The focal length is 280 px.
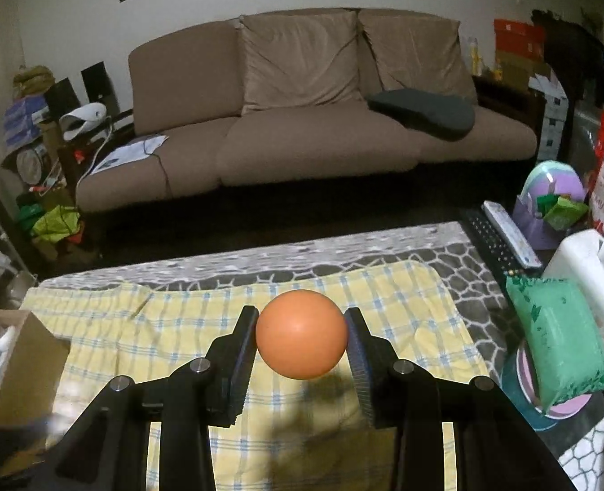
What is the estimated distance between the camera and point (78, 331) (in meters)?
0.28

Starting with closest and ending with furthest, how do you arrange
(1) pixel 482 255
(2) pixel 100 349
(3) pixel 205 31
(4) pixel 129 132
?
(2) pixel 100 349
(1) pixel 482 255
(3) pixel 205 31
(4) pixel 129 132

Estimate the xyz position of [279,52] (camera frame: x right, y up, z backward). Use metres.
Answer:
(-0.091, 0.805, -0.950)

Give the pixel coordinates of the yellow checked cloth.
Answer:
[352,302]

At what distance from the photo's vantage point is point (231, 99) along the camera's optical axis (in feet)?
3.56

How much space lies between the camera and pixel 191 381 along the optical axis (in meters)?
0.07

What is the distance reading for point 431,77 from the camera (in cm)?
99.4

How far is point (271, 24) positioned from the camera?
0.90 m

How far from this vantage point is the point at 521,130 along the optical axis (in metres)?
0.76

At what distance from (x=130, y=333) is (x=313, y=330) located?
28.7 cm

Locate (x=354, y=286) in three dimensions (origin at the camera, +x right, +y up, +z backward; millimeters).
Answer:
(60, -48, -314)

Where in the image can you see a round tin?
(526,405)

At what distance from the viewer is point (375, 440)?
7.10 inches

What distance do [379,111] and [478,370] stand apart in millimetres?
906

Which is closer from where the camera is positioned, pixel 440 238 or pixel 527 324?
pixel 527 324

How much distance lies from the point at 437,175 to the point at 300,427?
0.84 m

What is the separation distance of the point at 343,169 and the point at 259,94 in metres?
0.57

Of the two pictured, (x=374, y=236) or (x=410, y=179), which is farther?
(x=410, y=179)

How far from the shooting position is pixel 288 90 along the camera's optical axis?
100.8 centimetres

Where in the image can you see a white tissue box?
(598, 284)
